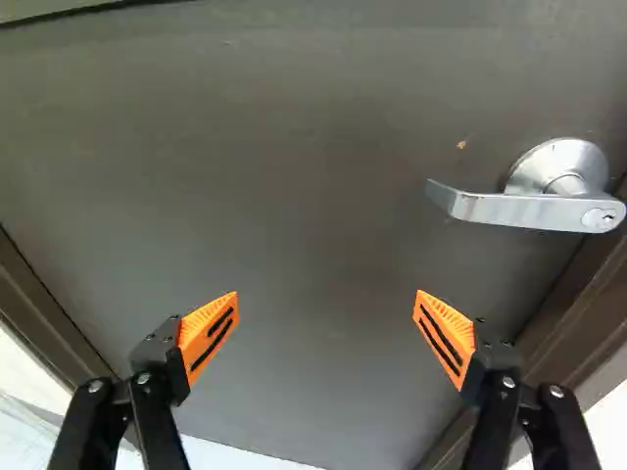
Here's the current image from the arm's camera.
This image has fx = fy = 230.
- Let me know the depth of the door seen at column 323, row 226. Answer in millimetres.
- About 287 millimetres
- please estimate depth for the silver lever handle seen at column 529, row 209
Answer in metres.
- About 0.172 metres
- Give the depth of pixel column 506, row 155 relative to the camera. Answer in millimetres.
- About 215 millimetres
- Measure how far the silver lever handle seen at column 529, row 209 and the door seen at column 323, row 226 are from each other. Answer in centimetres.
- About 19.3 centimetres
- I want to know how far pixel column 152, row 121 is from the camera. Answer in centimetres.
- About 25.7 centimetres
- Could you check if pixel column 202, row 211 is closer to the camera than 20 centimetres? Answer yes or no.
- No
